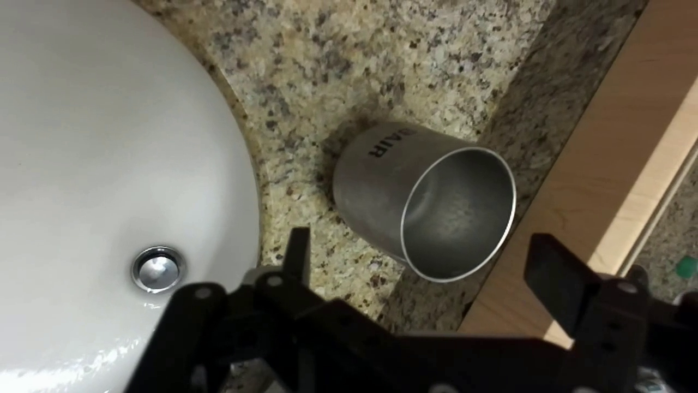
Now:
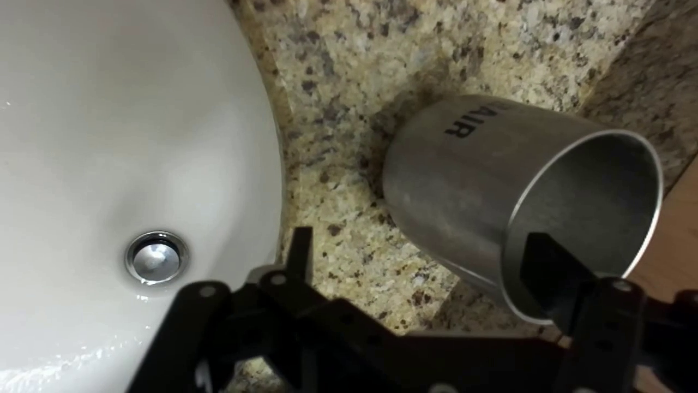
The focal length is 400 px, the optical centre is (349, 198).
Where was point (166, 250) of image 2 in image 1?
[165, 262]
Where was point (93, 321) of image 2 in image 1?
[107, 328]
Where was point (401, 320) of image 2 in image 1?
[363, 299]
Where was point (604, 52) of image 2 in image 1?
[502, 76]
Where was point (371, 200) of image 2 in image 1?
[328, 206]
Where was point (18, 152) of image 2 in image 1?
[39, 189]
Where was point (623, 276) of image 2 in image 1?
[499, 245]
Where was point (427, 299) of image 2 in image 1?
[383, 281]
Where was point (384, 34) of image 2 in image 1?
[325, 81]
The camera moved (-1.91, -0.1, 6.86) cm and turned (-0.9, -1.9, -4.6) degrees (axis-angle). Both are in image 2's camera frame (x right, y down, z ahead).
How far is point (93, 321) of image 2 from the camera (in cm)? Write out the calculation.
In image 1: (107, 328)
Lens distortion: small
With the camera's turn undone = (107, 328) rotated by (0.9, 1.9, 4.6) degrees = (117, 300)
Shift in x = 117 - 93 = 24 px
Pixels from centre = 117 - 349 = -232 px
Depth = (focal length × move right - pixels from centre × move ahead) / shift = (400 × (-1.91) - (-232) × 6.86) / 24 = (-764 - (-1591.52)) / 24 = 827.52 / 24 = 34.5 cm
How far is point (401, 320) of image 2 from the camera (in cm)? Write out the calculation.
In image 1: (363, 299)
Lens distortion: small
With the camera's turn undone = (363, 299) rotated by (0.9, 1.9, 4.6) degrees = (368, 294)
Shift in x = 368 - 401 = -33 px
Pixels from centre = 368 - 349 = 19 px
Depth = (focal length × move right - pixels from centre × move ahead) / shift = (400 × (-1.91) - 19 × 6.86) / (-33) = (-764 - 130.34) / (-33) = -894.34 / (-33) = 27.1 cm
